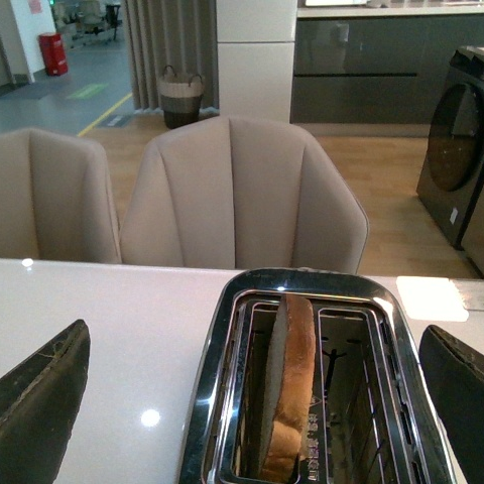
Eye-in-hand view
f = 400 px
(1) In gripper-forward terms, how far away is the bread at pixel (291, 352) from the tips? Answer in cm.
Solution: 9.5
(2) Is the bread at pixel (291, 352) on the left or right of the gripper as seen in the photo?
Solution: right
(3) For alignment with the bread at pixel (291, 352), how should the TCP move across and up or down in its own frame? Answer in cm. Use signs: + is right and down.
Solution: [3.3, 10.0]
